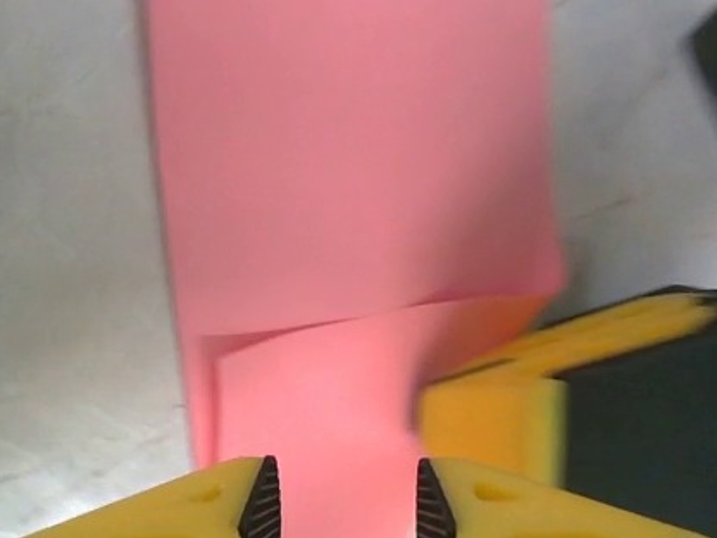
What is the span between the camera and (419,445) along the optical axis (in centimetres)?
16.2

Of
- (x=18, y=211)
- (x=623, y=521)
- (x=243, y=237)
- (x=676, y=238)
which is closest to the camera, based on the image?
(x=623, y=521)

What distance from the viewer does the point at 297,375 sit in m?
0.141

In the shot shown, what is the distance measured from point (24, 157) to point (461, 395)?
0.095 meters

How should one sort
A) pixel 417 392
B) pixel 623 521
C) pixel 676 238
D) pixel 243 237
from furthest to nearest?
pixel 676 238
pixel 417 392
pixel 243 237
pixel 623 521

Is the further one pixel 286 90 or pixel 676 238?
pixel 676 238

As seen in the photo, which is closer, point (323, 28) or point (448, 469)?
point (448, 469)

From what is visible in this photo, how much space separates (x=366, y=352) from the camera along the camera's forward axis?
0.150 m

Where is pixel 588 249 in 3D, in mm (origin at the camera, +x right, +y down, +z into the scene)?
(63, -6, 188)

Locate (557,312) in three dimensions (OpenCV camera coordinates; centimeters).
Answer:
(5.3, 1.2, 18.4)

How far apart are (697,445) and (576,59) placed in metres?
0.102

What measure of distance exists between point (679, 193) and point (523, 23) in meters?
0.083

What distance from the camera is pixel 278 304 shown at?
137 mm

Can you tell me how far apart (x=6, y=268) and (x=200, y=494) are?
0.055 m

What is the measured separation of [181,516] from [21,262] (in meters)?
0.058

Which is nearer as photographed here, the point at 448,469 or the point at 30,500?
the point at 448,469

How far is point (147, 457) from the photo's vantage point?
12.5 cm

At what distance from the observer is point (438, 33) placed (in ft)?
0.492

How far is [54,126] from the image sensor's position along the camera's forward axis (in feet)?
0.358

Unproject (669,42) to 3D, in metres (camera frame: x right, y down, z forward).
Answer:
(0.092, -0.067, 0.197)

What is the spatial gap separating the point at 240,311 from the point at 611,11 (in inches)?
5.11

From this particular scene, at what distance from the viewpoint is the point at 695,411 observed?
12.1 cm

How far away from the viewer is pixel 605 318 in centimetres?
16.1
